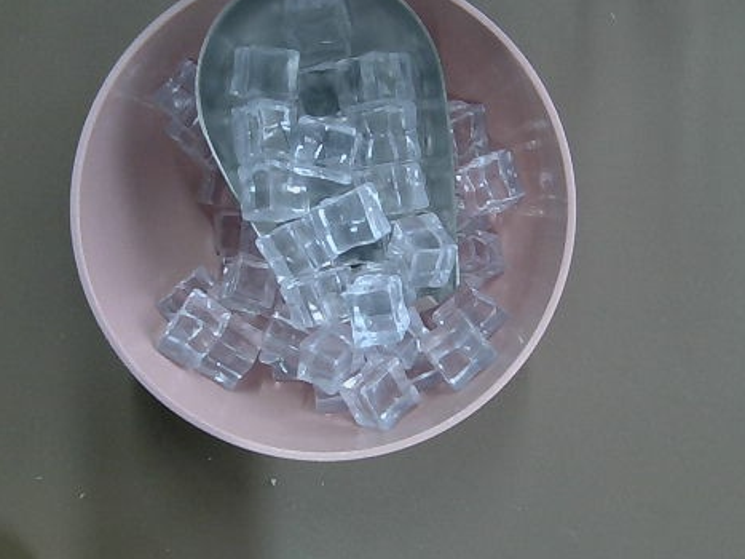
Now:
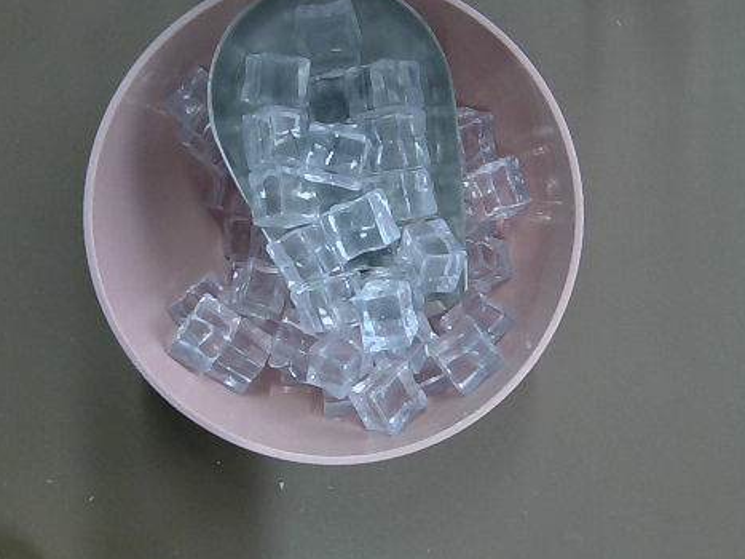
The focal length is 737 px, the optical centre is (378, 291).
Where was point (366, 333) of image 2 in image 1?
[356, 328]
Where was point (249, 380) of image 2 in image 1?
[239, 376]
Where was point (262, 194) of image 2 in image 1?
[251, 188]
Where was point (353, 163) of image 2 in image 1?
[343, 157]
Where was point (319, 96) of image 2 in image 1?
[309, 89]
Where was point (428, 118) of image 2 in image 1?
[419, 112]
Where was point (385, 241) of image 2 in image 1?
[375, 236]
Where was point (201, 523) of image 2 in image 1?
[193, 520]
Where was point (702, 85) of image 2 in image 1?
[696, 78]
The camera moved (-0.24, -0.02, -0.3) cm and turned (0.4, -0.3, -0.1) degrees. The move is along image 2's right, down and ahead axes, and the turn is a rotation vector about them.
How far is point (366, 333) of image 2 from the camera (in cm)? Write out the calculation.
Same point in image 1: (356, 328)
Lens distortion: small
Corrected for the turn = (356, 328) rotated by (-0.4, 0.3, 0.1) degrees = (360, 333)
Shift in x = 360 − 366 = -6 px, too small to triangulate
Depth ≈ 30.0 cm
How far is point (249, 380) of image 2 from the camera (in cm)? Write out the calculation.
Same point in image 1: (239, 376)
Lens distortion: small
Corrected for the turn = (239, 376) rotated by (-0.4, 0.3, 0.1) degrees = (243, 381)
Shift in x = 243 − 249 = -6 px, too small to triangulate
Depth ≈ 32.7 cm
